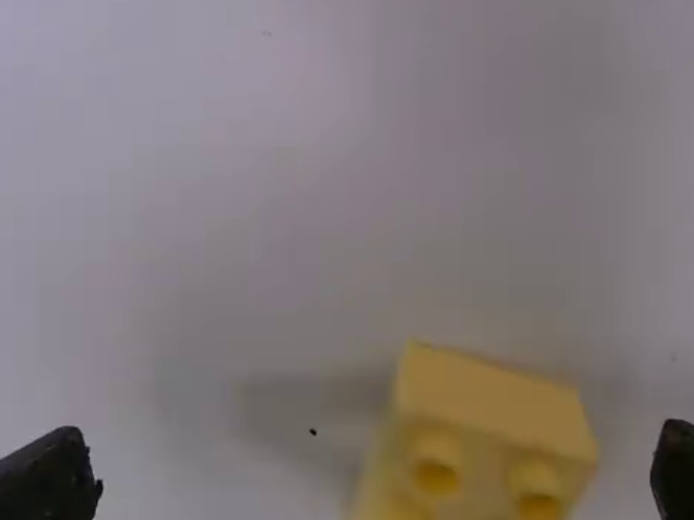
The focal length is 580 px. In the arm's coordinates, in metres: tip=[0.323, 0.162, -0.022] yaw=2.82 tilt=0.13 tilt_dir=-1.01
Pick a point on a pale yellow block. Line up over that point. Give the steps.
Pale yellow block: at (473, 473)
Spot straight below the gripper: (373, 457)
Offset right in the image ≈ 0.016 m
Offset up in the image ≈ 0.002 m
Image right, in the arm's axes = (cos(yaw), sin(yaw)) = (cos(2.82), sin(2.82)) = (-0.949, 0.316)
Image up, in the arm's axes = (-sin(yaw), cos(yaw)) = (-0.316, -0.949)
Move = offset right * image right + offset up * image up = 0.016 * (-0.949, 0.316) + 0.002 * (-0.316, -0.949) = (-0.016, 0.003) m
Goal = tip + move = (0.323, 0.162) + (-0.016, 0.003) = (0.307, 0.165) m
Length of the move = sqrt((-0.016)^2 + 0.003^2) = 0.016 m
Lined up before the move (within 0.02 m)? 0.016 < 0.02, so yes
